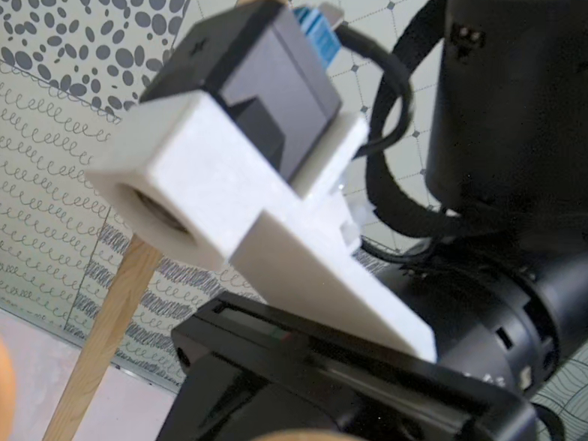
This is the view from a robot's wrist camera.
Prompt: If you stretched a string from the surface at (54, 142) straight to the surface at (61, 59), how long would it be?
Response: about 9.1 cm

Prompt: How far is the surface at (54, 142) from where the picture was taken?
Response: about 56.8 cm

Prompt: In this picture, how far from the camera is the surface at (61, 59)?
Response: about 53.5 cm

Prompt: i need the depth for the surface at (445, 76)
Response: about 17.7 cm

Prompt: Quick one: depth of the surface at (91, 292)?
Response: about 64.8 cm

